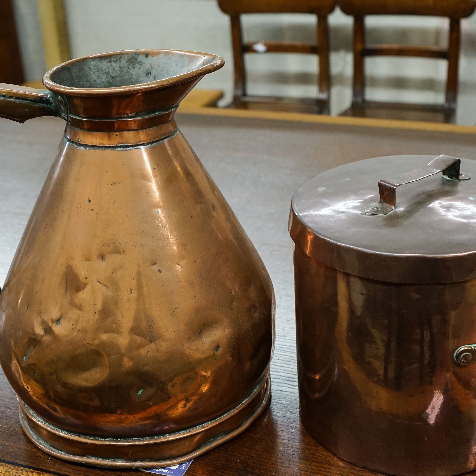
Question: From the image, estimate how long the jug base rim located at (140, 446) really is.
[1] 43.7 cm
[2] 11.7 cm
[3] 22.6 cm
[4] 84.6 cm
Answer: [3]

Question: The jug base rim located at (140, 446) to the copper jug located at (118, 269), how far?
[1] 19.1 cm
[2] 8.9 cm
Answer: [1]

